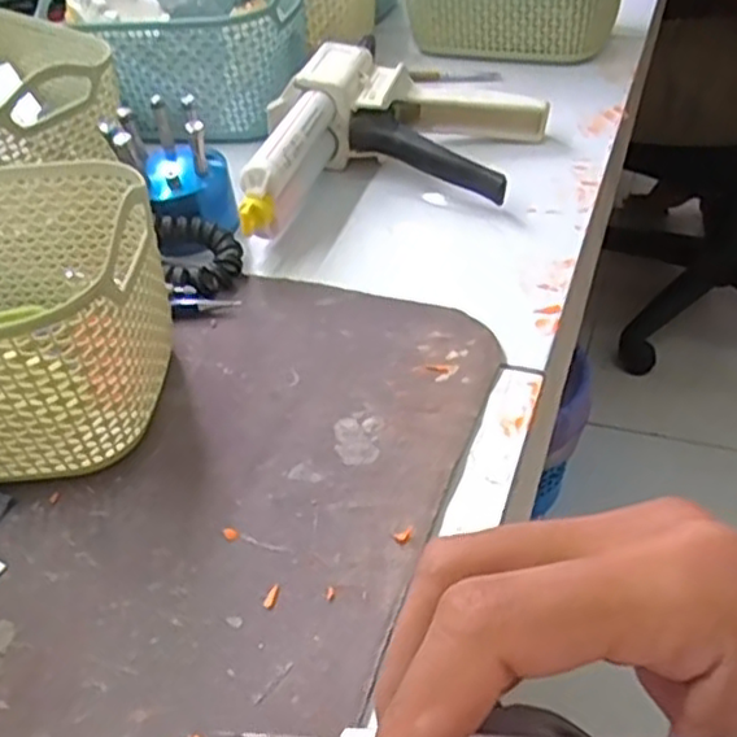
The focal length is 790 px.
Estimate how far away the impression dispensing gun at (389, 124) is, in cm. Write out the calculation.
Opposite edges: (243, 168), (547, 124)
Actual span ≈ 17.7 cm
Span in the image = √((547 − 243)² + (168 − 124)²) = 307 px
Depth = focal length × actual span / span in the image = 790 × 17.7 / 307 = 45.5 cm
